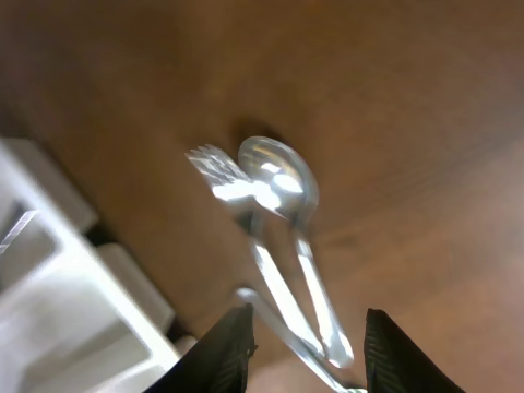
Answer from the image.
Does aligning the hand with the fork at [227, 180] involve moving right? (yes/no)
No
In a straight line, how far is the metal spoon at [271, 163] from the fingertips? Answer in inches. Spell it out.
Six inches
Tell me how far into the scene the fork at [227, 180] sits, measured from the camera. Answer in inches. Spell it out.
Ten inches
